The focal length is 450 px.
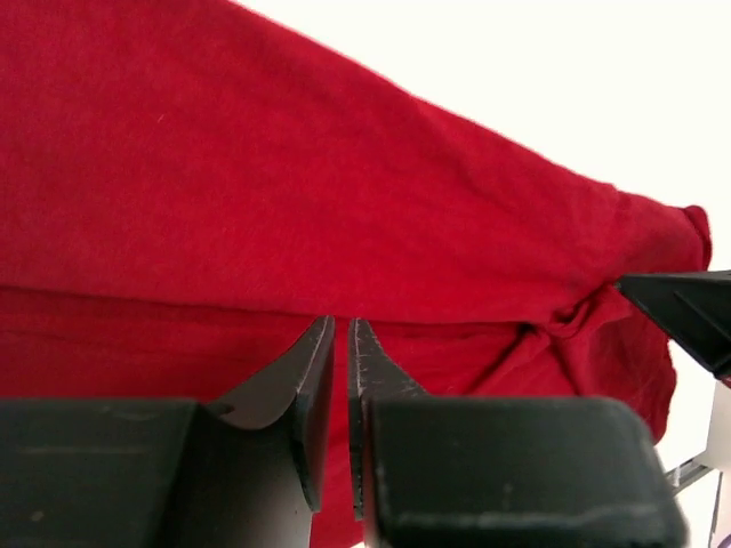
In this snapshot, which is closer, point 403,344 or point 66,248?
point 66,248

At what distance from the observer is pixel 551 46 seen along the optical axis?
0.29 m

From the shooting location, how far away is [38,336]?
0.15 metres

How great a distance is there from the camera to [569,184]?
0.985 ft

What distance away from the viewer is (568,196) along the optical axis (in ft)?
0.98

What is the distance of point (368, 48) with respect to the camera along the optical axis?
208mm

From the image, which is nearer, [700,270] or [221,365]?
[221,365]

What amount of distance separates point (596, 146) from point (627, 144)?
0.172 ft

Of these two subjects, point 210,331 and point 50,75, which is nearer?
point 50,75

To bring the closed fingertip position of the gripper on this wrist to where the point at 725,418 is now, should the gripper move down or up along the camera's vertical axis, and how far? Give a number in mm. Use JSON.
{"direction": "down", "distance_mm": 185}

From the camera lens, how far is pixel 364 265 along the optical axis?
0.715 ft

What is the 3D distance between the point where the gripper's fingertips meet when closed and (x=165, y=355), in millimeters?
72

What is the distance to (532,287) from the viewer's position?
30.0 cm

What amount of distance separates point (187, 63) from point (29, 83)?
0.163ft

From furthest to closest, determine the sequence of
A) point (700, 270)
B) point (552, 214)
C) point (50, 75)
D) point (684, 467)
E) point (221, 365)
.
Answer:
point (684, 467) > point (700, 270) > point (552, 214) > point (221, 365) > point (50, 75)

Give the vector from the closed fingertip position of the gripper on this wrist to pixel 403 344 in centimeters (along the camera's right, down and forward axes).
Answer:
(3.1, 1.9, 9.6)

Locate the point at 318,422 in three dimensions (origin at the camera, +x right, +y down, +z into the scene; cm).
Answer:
(-0.9, 3.2, 9.9)

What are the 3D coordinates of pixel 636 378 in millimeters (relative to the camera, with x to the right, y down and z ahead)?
(252, 90, 399)

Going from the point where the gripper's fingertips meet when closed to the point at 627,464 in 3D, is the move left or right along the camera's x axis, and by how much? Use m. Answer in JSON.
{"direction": "right", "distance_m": 0.024}

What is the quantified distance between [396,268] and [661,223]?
0.27 m

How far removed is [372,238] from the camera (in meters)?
0.22

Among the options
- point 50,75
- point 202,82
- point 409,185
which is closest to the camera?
point 50,75

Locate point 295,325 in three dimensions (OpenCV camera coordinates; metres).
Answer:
(-0.028, 0.021, 0.202)

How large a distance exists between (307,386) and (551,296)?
0.27m

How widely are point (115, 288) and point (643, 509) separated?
16.2 centimetres

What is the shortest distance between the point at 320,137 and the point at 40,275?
11.7 centimetres

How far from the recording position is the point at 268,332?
195 millimetres
